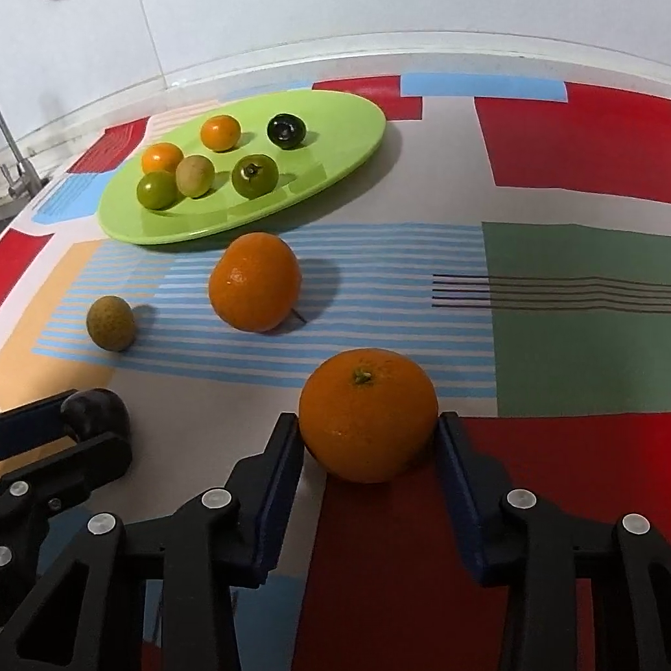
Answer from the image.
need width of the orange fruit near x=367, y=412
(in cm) 3.9 cm
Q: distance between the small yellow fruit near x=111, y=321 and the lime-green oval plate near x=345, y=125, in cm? 20.7 cm
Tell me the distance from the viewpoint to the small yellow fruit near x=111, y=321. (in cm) 15.6 cm
